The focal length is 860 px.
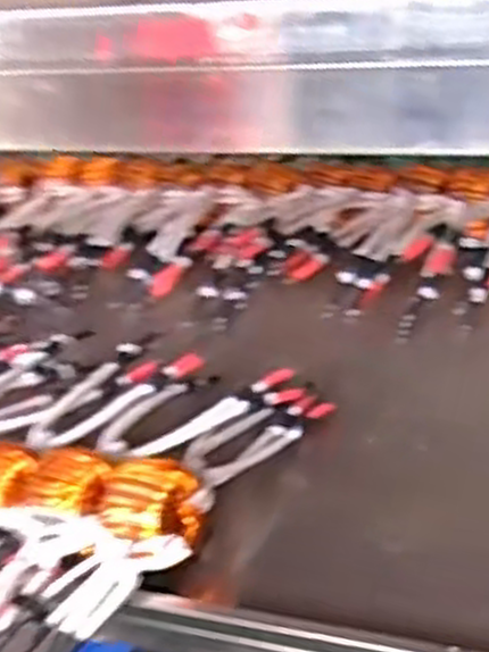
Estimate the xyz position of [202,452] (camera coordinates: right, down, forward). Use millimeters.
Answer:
(-38, 115, 793)

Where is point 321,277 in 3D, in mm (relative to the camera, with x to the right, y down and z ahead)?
(92, -55, 1050)

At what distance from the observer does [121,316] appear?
1148mm

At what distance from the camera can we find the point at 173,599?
2.179ft

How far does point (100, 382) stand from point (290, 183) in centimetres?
47.7

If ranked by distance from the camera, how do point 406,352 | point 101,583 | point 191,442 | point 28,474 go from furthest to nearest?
1. point 406,352
2. point 191,442
3. point 28,474
4. point 101,583

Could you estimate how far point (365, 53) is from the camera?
1.267ft

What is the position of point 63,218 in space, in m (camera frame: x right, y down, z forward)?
(-0.244, -0.139, 1.300)

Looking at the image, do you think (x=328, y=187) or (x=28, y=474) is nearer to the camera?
(x=28, y=474)

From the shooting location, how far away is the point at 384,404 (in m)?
0.88

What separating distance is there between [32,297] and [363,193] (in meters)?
0.44

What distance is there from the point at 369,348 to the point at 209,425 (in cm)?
24.9

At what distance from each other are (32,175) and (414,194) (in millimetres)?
622

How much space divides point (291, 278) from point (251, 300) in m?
0.05

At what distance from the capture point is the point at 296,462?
85.2cm

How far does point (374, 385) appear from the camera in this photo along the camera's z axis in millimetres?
911

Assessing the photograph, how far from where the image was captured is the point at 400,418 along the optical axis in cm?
85.6

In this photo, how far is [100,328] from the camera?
3.747 feet

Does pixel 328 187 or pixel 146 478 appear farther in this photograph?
pixel 328 187

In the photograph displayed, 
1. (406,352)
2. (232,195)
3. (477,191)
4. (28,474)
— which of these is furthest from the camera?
(232,195)

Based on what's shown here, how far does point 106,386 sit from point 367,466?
27.0cm

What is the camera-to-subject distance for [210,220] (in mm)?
1193

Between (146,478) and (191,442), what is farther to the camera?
(191,442)
